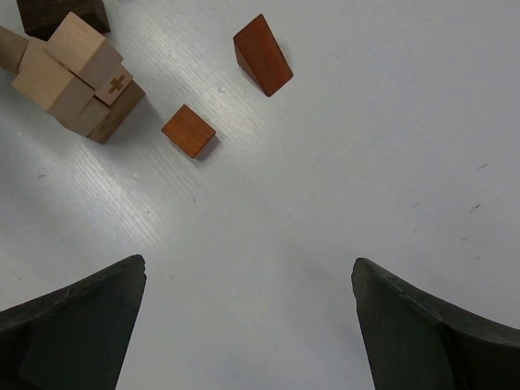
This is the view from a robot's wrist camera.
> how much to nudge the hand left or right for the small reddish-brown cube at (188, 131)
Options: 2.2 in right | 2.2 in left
2.2 in left
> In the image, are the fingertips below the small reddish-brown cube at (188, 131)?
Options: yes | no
yes
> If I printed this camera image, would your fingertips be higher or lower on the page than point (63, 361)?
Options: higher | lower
higher
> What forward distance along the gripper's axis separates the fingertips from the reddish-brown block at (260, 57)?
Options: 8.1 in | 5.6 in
8.1 in
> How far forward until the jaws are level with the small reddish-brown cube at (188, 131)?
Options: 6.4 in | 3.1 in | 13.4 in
6.4 in
